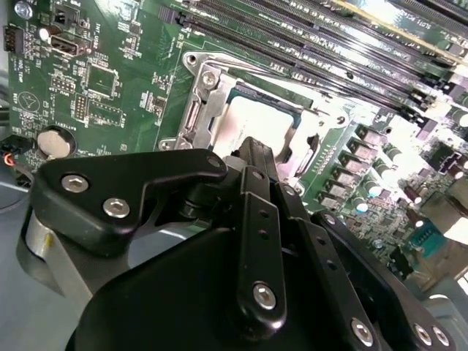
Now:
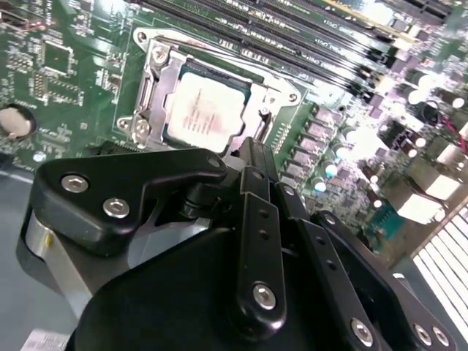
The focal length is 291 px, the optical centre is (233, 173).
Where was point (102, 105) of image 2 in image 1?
[144, 127]
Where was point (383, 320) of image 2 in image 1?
on the gripper
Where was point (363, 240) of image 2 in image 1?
[400, 258]
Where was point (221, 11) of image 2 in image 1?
[275, 35]
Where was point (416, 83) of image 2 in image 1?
[466, 106]
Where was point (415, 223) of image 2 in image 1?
[457, 243]
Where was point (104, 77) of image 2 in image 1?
[149, 99]
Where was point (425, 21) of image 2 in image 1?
out of view
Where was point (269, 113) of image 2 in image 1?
[316, 135]
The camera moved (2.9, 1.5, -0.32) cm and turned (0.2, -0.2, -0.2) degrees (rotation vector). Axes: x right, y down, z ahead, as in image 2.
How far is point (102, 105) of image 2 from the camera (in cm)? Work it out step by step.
Same point in image 1: (144, 127)
Lens distortion: small
Corrected for the turn = (144, 127) rotated by (-0.2, 0.2, 0.2) degrees = (145, 128)
Parallax in x = 145 − 102 = 43 px
Pixels from centre = 145 − 233 = -88 px
Depth = (focal length × move right − pixels from centre × move ahead) / parallax = (291 × 2.9 − (-88) × (-0.32)) / 43 = (843.9 − 28.16) / 43 = 815.74 / 43 = 19.0 cm
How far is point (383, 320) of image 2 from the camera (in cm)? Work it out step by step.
Same point in image 1: it moves with the camera, so can't triangulate
Depth by eye ≈ 9.0 cm
